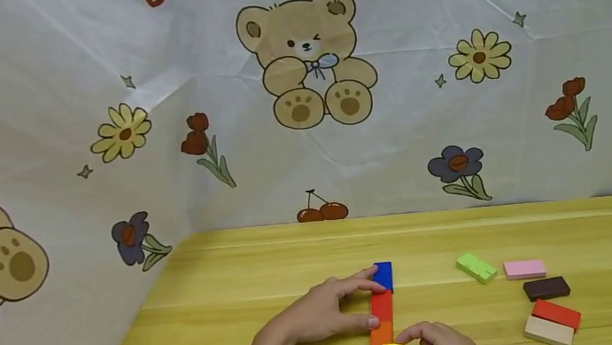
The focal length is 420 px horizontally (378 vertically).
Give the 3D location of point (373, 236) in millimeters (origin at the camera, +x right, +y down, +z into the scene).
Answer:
(118, 125, 725)

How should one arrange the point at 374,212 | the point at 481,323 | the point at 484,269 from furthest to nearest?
the point at 374,212 > the point at 484,269 > the point at 481,323

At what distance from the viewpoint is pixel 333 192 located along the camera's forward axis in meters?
0.769

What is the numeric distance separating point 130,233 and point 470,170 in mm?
557

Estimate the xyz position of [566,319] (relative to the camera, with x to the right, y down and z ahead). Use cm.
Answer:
(34.4, 21.9, 49.1)

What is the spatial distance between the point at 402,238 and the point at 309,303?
21.4 cm

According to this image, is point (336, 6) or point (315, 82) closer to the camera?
point (336, 6)

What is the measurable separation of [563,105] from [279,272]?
0.552 metres

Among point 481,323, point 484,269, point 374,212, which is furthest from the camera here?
point 374,212

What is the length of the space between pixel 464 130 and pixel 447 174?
10.0 centimetres

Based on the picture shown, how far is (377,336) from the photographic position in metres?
0.550

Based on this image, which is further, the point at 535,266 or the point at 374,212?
the point at 374,212

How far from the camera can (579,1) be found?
50.0 cm

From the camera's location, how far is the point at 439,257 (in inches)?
25.27

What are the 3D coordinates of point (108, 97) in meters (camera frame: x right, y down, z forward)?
(-0.225, -0.098, 0.561)

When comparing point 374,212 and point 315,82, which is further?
point 374,212

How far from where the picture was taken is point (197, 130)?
29.84 inches

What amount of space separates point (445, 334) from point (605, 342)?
226 millimetres

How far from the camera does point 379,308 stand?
587 millimetres

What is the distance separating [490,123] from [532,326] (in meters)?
0.346

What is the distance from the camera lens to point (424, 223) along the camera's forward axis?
0.726 metres

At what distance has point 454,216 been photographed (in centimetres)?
73.2

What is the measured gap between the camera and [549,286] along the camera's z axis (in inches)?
21.37
